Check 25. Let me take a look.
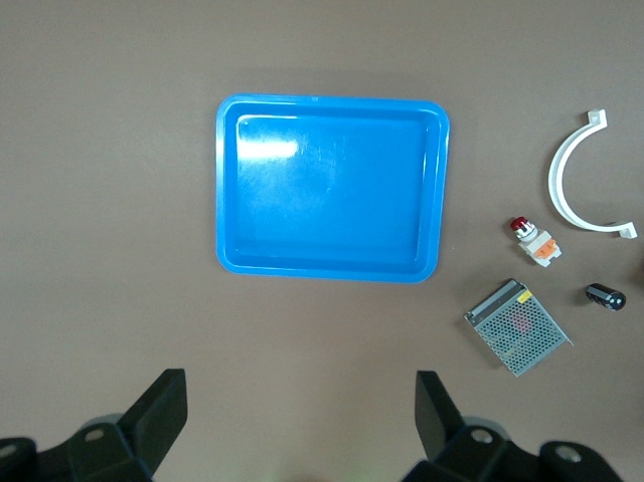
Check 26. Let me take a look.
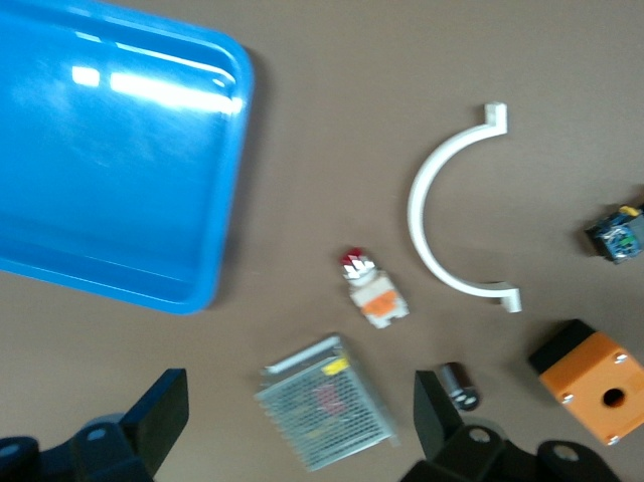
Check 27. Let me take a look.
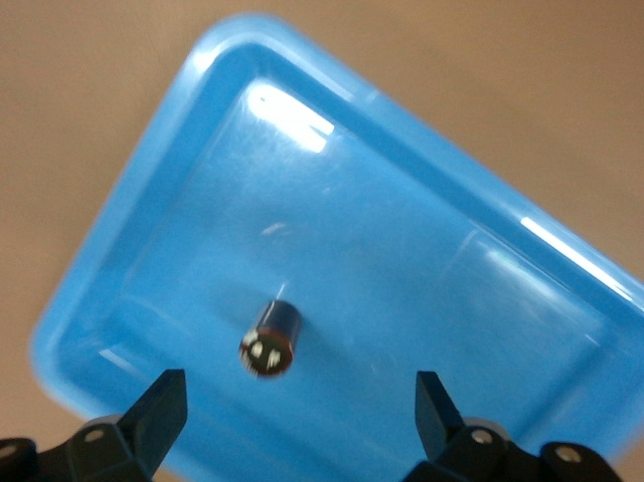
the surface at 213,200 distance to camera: 0.24 m
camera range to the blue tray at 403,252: 0.24 m
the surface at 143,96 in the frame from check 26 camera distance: 0.37 m
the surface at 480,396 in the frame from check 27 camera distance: 0.26 m
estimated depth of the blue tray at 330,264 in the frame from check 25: 0.61 m
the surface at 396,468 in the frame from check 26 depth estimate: 0.46 m
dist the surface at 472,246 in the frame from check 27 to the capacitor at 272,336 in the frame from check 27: 0.13 m
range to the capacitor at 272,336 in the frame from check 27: 0.21 m
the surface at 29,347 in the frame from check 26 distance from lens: 0.44 m
